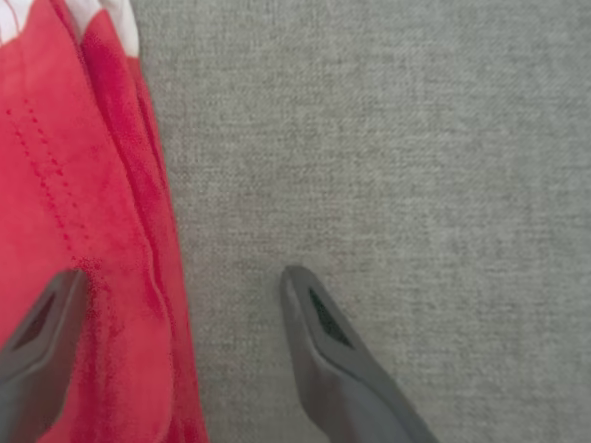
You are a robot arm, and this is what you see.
Distance of the surface at [122, 159] relative to the surface at [231, 242]? Answer: 3.1cm.
From the camera, how far is the surface at [81, 116]? Answer: 10.7cm.
What's the distance from my viewpoint to the surface at [156, 387]? Answer: 9.4cm.
